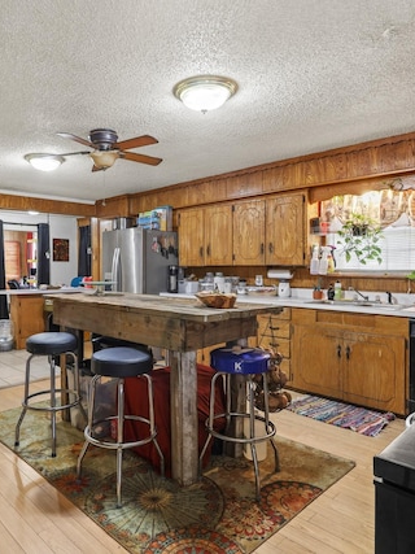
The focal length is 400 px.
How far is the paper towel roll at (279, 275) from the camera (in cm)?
485.9
